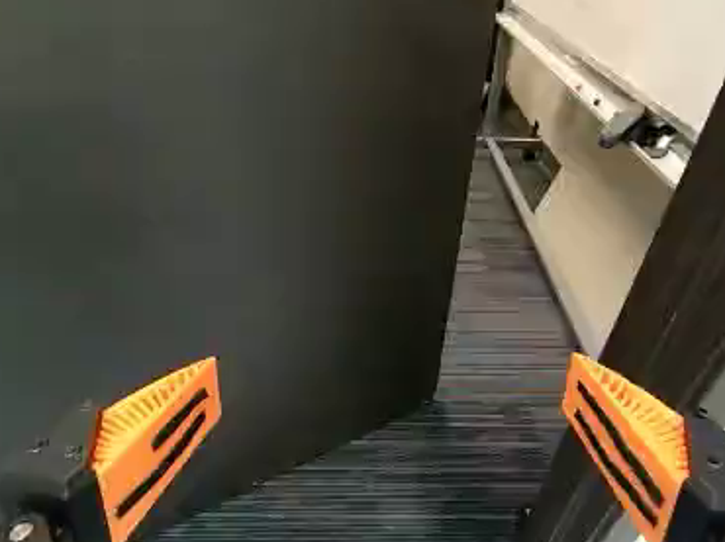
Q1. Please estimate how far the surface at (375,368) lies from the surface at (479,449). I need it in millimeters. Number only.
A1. 339

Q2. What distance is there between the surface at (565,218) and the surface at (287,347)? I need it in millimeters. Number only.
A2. 1180

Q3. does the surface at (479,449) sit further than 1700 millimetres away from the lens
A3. no

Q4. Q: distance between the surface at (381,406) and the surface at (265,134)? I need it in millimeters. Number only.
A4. 724

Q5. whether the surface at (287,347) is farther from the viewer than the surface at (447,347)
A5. no

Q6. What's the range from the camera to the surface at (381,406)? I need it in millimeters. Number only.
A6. 1108

